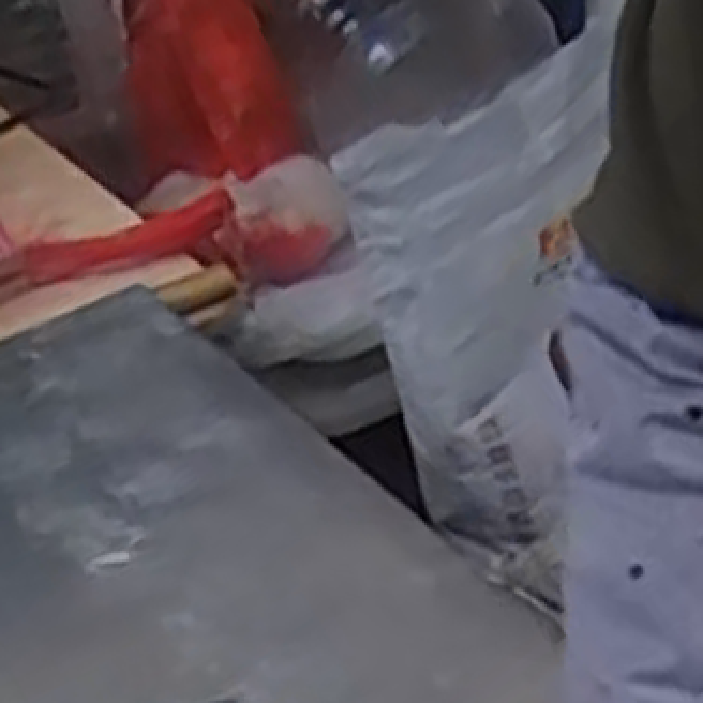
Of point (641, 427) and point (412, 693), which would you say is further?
point (412, 693)

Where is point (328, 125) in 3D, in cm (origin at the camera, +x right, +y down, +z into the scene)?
(-2.1, -22.1, 156.4)

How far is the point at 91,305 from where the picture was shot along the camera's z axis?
3.130 ft

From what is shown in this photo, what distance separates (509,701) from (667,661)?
31.0cm

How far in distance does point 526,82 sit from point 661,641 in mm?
969

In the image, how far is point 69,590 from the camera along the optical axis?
0.742m

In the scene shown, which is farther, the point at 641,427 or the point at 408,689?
the point at 408,689

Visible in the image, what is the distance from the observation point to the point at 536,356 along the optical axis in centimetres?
134.1

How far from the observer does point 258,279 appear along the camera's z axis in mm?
1496

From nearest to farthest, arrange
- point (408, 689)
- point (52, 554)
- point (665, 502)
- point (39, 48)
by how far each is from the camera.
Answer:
point (665, 502), point (408, 689), point (52, 554), point (39, 48)

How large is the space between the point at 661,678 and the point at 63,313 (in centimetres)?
62.0

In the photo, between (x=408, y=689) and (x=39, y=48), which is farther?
(x=39, y=48)

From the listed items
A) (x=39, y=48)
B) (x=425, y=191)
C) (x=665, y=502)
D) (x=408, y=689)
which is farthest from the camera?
(x=39, y=48)

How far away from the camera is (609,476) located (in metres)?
0.388

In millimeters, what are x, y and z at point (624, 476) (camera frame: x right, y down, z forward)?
(67, 31, 385)

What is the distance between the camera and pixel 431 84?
4.928 feet

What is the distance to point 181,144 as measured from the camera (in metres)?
1.506

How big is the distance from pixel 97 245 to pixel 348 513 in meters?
0.347

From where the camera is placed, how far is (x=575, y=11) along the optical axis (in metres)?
1.497

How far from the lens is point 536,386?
134.0 cm

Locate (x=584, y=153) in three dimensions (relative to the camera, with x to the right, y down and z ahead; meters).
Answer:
(0.194, -0.166, 1.318)

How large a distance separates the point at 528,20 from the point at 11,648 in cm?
95.1

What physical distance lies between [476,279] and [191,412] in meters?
0.499
